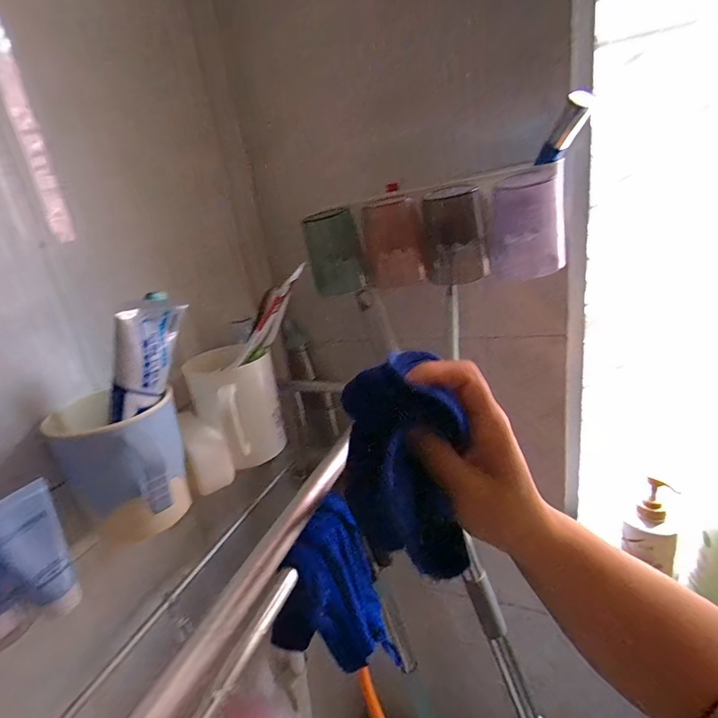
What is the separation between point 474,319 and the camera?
0.516 m

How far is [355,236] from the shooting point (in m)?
0.441

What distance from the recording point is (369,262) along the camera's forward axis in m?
0.447

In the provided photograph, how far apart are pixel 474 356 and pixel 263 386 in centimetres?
27.8

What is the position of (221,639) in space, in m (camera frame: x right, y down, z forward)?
(-0.070, 0.142, 0.211)

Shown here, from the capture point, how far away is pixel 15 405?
0.302 meters

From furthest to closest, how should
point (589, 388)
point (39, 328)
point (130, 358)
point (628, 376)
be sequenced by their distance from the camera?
point (589, 388)
point (628, 376)
point (39, 328)
point (130, 358)

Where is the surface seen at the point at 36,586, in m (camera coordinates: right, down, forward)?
(-0.202, 0.142, 0.260)

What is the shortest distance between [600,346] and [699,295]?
263mm

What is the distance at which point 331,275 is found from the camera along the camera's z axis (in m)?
0.463

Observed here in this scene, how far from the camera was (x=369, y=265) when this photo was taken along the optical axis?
0.448m

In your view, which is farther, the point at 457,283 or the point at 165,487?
the point at 457,283

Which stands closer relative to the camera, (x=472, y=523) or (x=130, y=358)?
(x=472, y=523)

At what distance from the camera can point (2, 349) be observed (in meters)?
0.299

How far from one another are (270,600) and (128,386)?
213 mm

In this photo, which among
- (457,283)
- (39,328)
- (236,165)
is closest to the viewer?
(39,328)

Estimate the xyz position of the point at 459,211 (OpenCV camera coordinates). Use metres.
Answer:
(0.093, -0.136, 0.384)

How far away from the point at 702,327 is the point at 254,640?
0.589 metres

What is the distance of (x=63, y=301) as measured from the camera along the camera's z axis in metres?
0.334

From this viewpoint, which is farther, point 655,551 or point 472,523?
point 655,551

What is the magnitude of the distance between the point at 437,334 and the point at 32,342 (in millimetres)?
471

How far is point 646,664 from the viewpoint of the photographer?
265mm

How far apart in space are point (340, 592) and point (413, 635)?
1.967 feet
